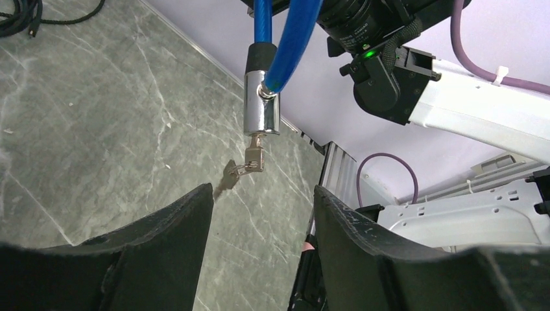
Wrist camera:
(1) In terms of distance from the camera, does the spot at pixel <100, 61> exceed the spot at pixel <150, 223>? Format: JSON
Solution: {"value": true}
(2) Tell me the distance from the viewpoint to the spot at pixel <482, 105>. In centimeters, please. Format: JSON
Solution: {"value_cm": 26.5}
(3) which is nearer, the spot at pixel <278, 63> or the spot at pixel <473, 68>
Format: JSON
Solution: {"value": "spot at pixel <278, 63>"}
